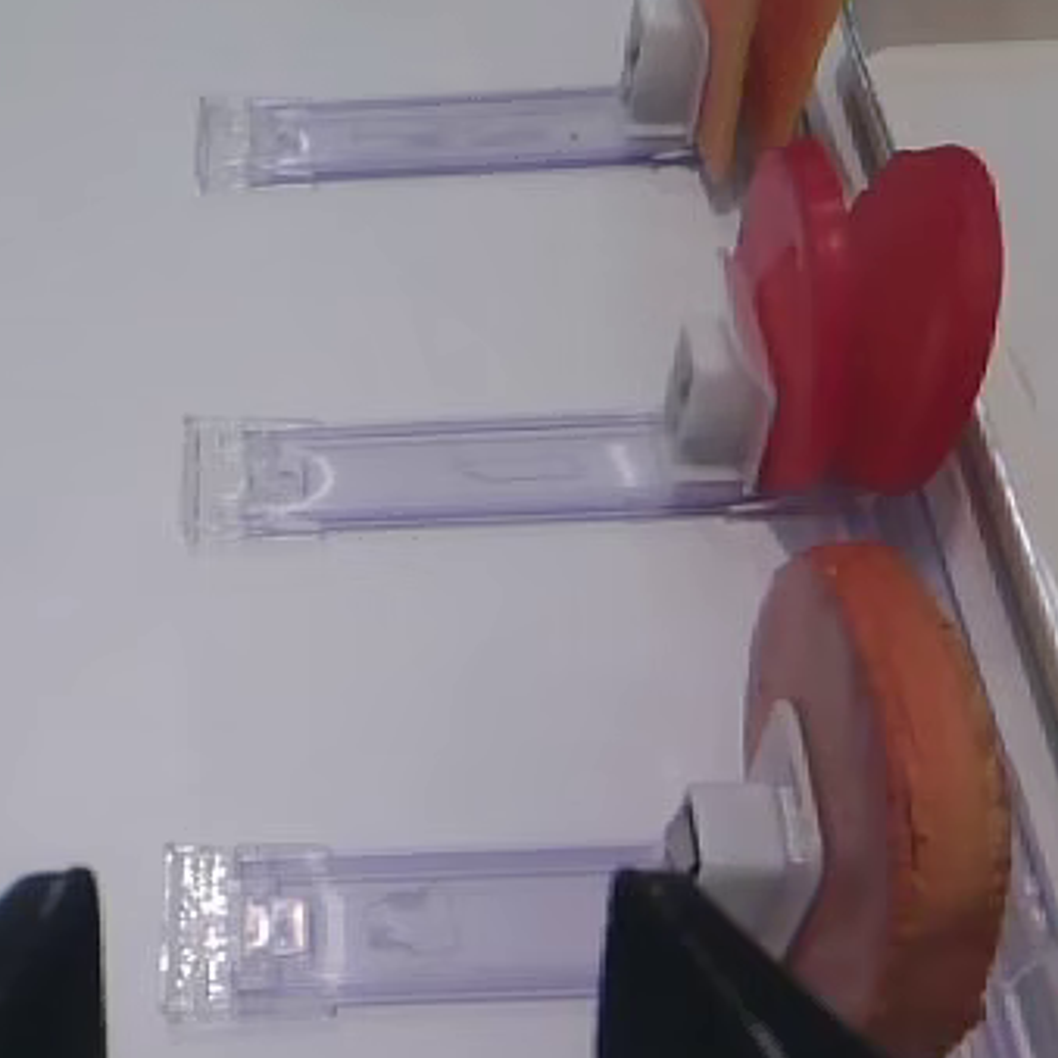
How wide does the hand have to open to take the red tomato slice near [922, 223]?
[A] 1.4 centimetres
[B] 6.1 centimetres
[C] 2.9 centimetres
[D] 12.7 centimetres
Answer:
C
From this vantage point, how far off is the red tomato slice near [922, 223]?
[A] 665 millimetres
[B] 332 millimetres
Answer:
B
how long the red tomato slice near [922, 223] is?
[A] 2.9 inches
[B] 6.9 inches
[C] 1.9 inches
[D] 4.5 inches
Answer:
A
